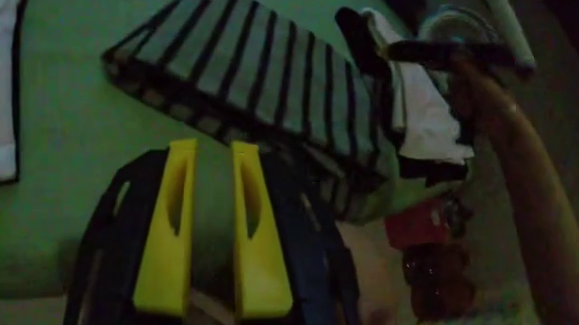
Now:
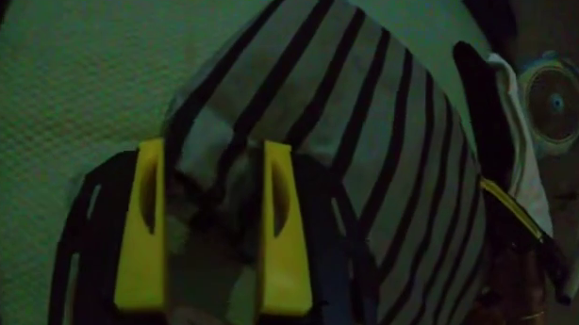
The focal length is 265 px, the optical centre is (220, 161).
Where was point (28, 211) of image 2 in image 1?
[45, 97]
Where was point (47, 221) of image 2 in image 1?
[56, 100]
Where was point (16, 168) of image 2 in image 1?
[39, 77]
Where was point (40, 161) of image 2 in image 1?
[52, 73]
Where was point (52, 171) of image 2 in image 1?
[59, 77]
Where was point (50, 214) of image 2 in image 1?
[58, 96]
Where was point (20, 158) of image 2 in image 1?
[41, 73]
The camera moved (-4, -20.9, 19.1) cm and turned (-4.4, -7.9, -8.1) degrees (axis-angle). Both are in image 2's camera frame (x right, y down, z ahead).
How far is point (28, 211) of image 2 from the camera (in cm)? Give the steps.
Same point in image 1: (45, 97)
Lens distortion: too large to triangulate
Depth ≈ 19.5 cm
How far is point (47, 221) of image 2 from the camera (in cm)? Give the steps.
Same point in image 1: (56, 100)
Lens distortion: too large to triangulate
Depth ≈ 19.7 cm
